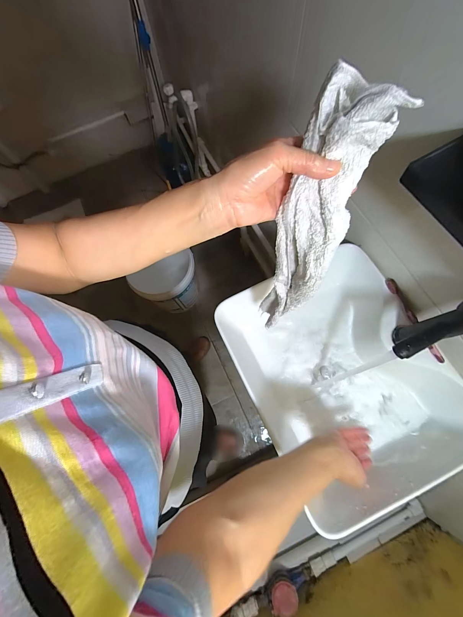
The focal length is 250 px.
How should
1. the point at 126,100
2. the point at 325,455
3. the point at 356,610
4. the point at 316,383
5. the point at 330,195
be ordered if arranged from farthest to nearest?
the point at 126,100 → the point at 356,610 → the point at 316,383 → the point at 325,455 → the point at 330,195

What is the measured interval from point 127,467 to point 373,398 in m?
0.553

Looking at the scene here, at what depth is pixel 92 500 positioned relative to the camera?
0.175m

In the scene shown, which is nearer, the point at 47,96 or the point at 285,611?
the point at 285,611

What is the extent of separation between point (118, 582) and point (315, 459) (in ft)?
0.952

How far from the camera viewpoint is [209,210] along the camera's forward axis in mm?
260

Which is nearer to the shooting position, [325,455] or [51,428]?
[51,428]

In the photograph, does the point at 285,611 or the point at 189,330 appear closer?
the point at 285,611

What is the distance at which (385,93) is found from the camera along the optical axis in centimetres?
18.3

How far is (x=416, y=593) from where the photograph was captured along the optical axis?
696 millimetres

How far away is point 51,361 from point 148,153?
1.907 metres

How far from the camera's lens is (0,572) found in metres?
0.126

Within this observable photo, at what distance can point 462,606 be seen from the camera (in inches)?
24.09

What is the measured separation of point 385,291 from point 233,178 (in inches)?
17.73

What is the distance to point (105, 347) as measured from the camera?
26.2 centimetres

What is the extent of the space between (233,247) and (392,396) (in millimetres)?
1106

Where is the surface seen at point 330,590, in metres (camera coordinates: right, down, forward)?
(0.318, 0.908, 0.815)

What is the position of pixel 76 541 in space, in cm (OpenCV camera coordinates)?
(-9.5, 14.2, 15.5)

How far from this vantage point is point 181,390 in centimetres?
39.8

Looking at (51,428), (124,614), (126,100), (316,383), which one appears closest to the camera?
(124,614)

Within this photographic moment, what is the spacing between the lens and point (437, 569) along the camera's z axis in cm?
71.5

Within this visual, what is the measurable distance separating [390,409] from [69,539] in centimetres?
61.4

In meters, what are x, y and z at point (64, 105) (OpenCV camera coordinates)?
(-0.974, -1.183, 1.472)
